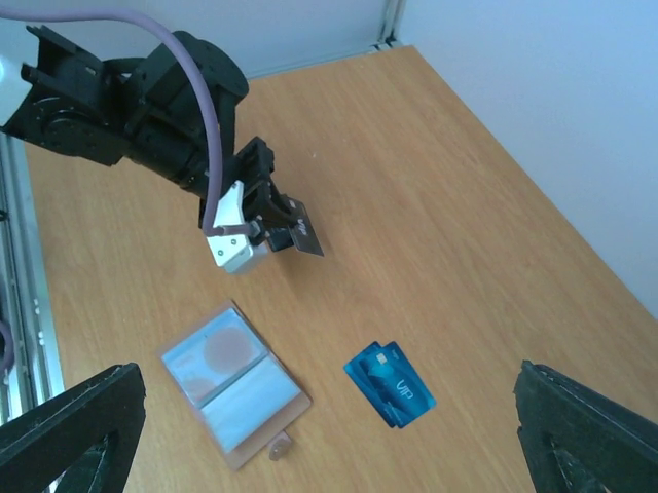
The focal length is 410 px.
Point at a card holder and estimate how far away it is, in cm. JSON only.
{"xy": [239, 389], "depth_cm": 43.2}
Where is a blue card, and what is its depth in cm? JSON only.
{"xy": [382, 372], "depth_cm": 46.9}
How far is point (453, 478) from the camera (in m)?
0.419
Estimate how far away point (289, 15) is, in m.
0.715
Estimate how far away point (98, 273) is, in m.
0.498
